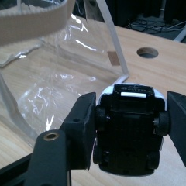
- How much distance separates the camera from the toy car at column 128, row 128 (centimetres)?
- 9.2 centimetres
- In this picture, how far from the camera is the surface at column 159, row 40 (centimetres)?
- 39.9 centimetres
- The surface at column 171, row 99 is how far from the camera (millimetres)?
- 87 millimetres
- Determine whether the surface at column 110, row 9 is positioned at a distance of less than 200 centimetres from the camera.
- yes
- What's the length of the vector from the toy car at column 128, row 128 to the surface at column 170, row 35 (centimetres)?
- 180.2 centimetres
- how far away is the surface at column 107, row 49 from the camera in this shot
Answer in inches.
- 11.4 inches
